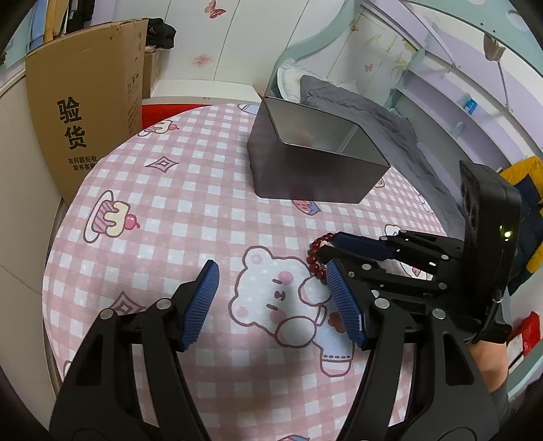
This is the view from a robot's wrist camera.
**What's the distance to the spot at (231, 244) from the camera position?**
0.16 m

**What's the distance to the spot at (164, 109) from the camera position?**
0.86 m

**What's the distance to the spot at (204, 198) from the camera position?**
0.18 m

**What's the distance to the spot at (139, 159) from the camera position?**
0.18 m

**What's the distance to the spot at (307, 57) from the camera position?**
1.13 m

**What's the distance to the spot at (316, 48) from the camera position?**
1.07 m

